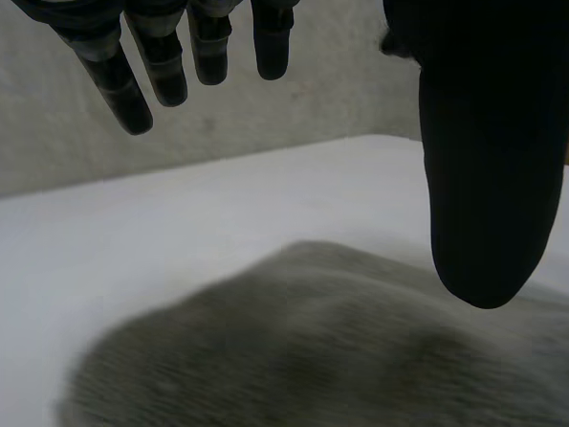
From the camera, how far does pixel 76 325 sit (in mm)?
262

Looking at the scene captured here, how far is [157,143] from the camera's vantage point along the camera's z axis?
0.685 metres

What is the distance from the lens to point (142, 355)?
0.227 meters

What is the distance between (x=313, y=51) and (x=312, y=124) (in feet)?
0.503

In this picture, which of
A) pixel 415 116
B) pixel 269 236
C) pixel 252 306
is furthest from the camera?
pixel 415 116

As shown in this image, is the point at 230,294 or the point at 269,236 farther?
the point at 269,236

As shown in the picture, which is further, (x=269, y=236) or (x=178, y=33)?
(x=178, y=33)

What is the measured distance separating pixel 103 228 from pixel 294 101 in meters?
0.513

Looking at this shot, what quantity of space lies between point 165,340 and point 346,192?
329 mm

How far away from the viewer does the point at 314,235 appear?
38.0 centimetres

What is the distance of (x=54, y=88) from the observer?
580 millimetres

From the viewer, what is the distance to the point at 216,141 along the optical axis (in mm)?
744

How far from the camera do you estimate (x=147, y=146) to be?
2.222 feet

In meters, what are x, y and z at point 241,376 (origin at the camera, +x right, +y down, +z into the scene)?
(-0.024, 0.091, 0.206)

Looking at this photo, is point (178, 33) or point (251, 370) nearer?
point (251, 370)

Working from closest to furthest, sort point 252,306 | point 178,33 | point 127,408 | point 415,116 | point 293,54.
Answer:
point 127,408 → point 252,306 → point 178,33 → point 293,54 → point 415,116

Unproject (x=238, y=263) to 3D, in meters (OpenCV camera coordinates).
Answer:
(-0.041, 0.044, 0.331)

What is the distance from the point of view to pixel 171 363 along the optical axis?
219 mm

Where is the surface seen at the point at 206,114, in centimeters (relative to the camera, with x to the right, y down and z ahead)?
(-14.9, -18.8, 71.8)

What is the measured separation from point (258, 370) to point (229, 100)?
24.29 inches

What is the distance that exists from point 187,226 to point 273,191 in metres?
0.151

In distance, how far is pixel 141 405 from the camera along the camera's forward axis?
0.192 metres

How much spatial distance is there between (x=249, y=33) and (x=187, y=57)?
131mm
